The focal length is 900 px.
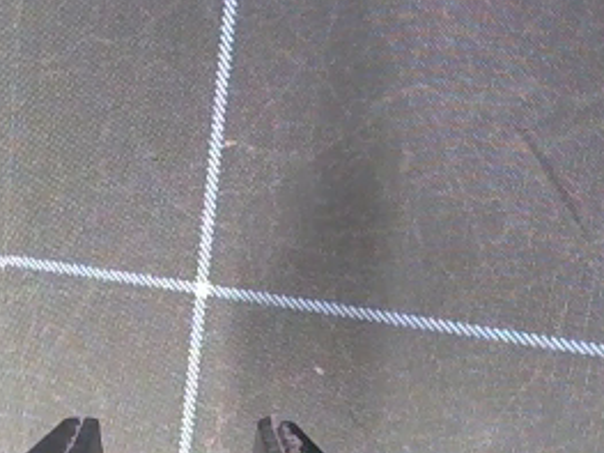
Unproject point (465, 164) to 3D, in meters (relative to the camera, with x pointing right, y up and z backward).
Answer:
(0.035, 0.013, -0.207)

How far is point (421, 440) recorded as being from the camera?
0.21 meters

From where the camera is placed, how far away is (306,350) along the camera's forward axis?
0.712ft

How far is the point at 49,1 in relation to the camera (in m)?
0.23

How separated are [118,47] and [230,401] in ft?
0.30

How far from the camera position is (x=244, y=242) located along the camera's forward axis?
0.717 feet

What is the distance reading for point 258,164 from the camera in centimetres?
21.7

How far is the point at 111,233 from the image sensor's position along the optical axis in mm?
225

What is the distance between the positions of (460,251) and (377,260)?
1.9cm

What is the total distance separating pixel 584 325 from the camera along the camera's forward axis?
0.20 meters

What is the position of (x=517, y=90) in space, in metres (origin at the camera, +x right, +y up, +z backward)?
(0.046, 0.028, -0.204)

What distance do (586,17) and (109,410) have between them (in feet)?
0.47

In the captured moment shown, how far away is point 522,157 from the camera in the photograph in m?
0.20

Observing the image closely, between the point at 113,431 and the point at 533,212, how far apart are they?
11.6cm

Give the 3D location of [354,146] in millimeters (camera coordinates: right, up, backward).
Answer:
(11, 18, -212)

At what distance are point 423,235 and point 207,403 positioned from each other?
0.220 ft

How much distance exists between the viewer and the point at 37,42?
0.23m

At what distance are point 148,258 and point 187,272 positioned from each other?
0.01 metres
